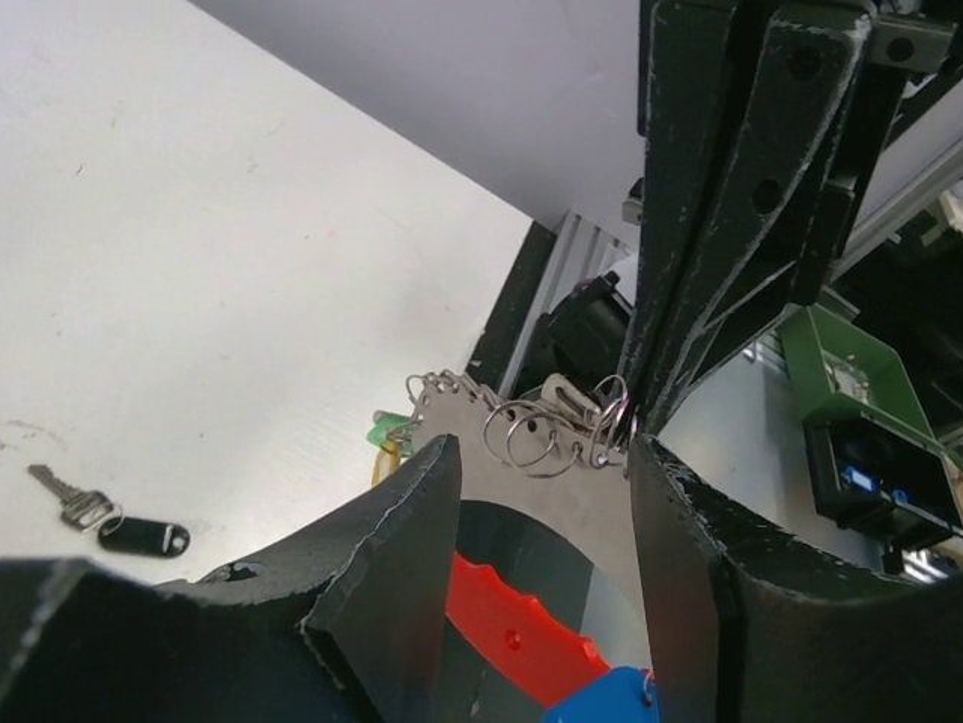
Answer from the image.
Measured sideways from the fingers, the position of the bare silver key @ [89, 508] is 27.7 centimeters left.
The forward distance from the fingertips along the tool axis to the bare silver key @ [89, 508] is 9.8 centimeters.
